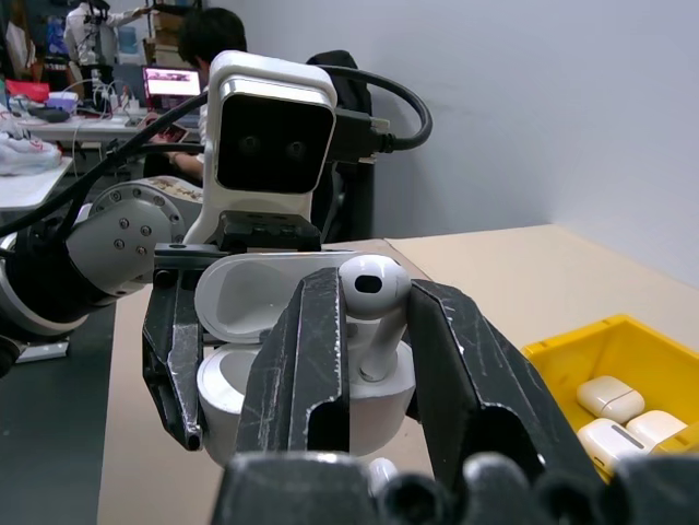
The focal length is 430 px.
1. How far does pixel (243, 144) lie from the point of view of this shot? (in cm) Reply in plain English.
The camera is separated from pixel (243, 144) by 15.0 centimeters.
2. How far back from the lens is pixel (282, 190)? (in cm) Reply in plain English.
Relative to the camera, pixel (282, 190) sits at a depth of 16.7 centimeters.
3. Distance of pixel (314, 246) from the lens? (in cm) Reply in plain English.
The distance between the lens and pixel (314, 246) is 16.6 centimeters.
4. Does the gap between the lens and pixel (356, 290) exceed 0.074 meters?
Yep
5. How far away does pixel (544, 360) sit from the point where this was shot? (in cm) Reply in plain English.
Looking through the camera, pixel (544, 360) is about 34.1 centimeters away.
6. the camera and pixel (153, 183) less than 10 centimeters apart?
Nope
